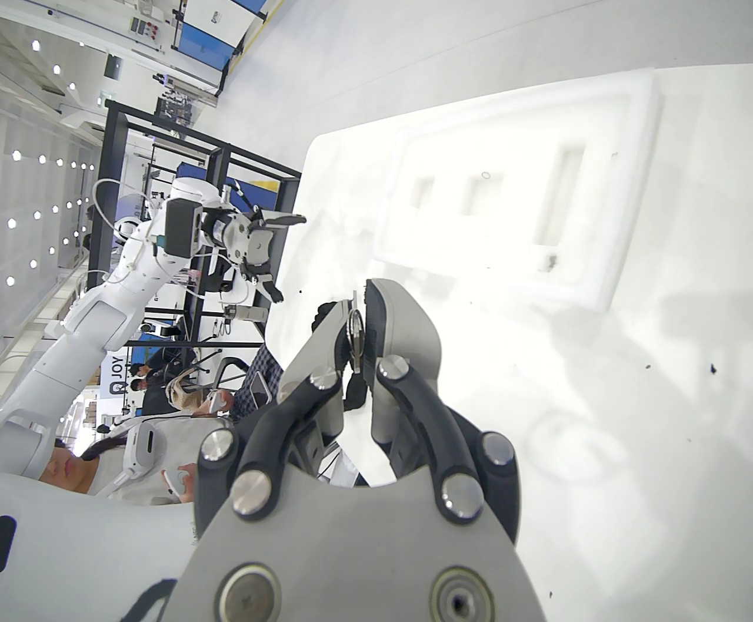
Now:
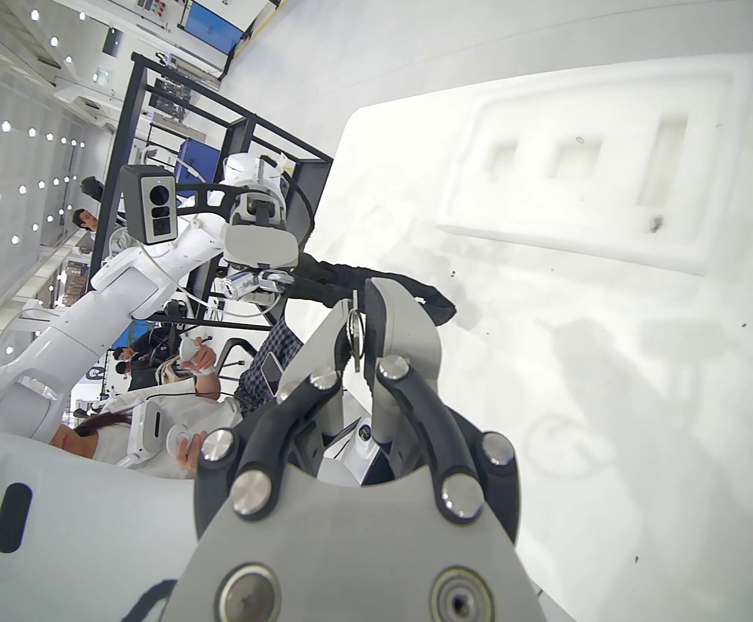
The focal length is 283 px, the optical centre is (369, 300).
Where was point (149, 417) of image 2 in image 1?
[142, 437]
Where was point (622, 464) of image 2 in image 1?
[533, 500]
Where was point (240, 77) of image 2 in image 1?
[235, 92]
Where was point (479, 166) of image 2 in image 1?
[406, 200]
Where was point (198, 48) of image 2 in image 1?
[193, 67]
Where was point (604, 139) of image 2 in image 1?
[506, 174]
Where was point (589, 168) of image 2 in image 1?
[495, 204]
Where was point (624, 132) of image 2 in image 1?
[526, 166]
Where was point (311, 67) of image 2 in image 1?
[298, 80]
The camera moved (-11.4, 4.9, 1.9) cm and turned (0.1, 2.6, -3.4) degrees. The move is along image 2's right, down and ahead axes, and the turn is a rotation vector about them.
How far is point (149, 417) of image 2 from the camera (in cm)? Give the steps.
Match in image 1: (142, 437)
Lens distortion: too large to triangulate
Depth by eye ≈ 70.3 cm
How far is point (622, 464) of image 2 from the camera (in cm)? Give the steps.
Match in image 1: (533, 500)
Lens distortion: too large to triangulate
Depth by eye ≈ 26.3 cm
